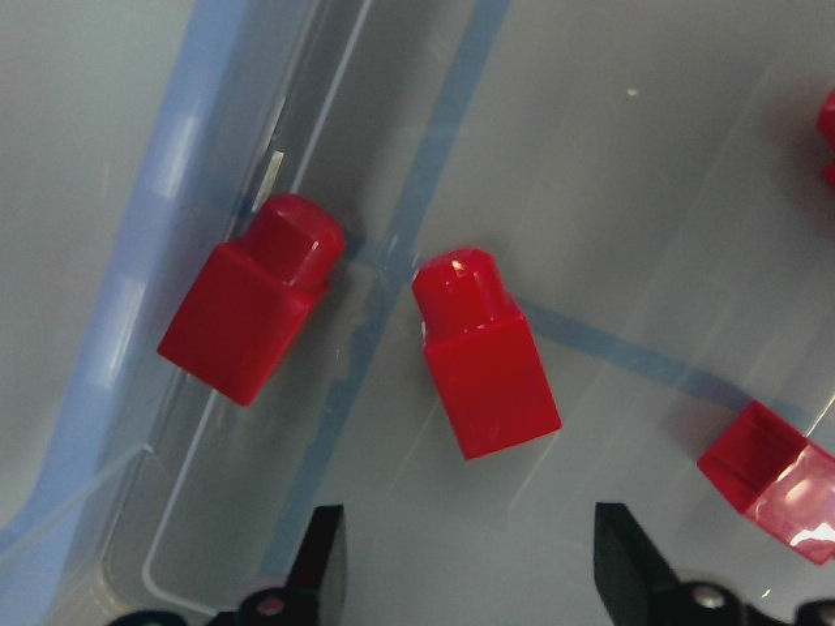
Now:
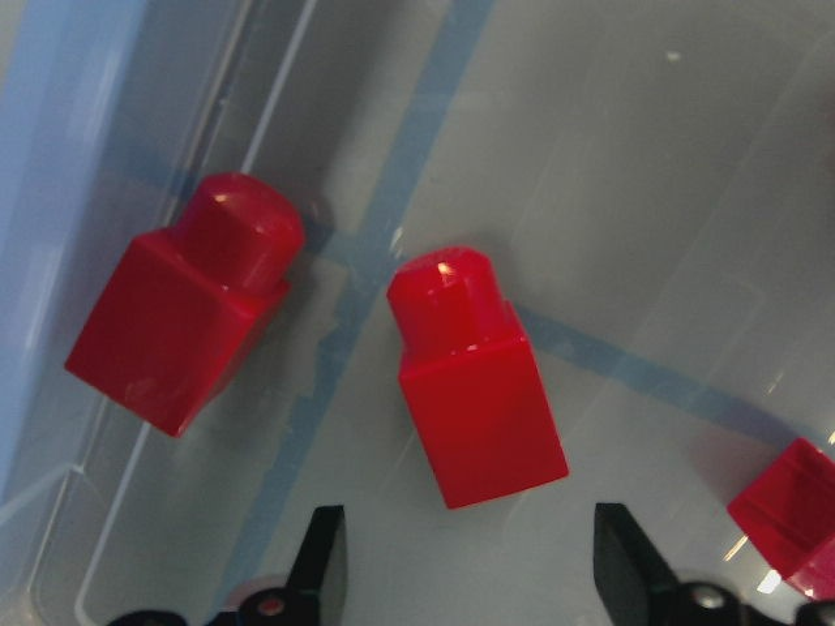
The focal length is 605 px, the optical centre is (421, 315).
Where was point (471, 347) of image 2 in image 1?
[480, 326]
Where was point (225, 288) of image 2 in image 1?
[285, 284]
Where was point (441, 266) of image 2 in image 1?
[454, 263]
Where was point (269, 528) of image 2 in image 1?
[311, 495]
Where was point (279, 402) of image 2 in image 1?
[320, 384]
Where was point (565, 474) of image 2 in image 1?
[559, 426]
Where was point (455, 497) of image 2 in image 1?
[471, 449]
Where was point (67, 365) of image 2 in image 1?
[159, 350]
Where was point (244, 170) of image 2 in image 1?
[293, 192]
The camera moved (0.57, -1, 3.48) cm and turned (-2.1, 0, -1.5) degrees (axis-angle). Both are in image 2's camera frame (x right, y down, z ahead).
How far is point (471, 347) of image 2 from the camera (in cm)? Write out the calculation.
Match in image 1: (480, 326)
Lens distortion: small
With the camera's turn undone = (480, 326) rotated by (2.1, 0, 1.5) degrees = (480, 305)
Parallax in y = 305 - 347 = -42 px
Pixels from centre = 305 - 315 = -10 px
Depth = (focal length * move down - pixels from centre * move ahead) / parallax = (605 * (-1) - (-10) * 3.48) / (-42) = (-605 - (-34.8)) / (-42) = -570.2 / (-42) = 13.6 cm
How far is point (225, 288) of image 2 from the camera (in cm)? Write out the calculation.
Match in image 1: (285, 284)
Lens distortion: small
With the camera's turn undone = (285, 284) rotated by (2.1, 0, 1.5) degrees = (286, 258)
Parallax in x = 286 - 225 = 61 px
Pixels from centre = 286 - 421 = -135 px
Depth = (focal length * move right - pixels from centre * move ahead) / parallax = (605 * 0.57 - (-135) * 3.48) / 61 = (344.85 - (-469.8)) / 61 = 814.65 / 61 = 13.4 cm
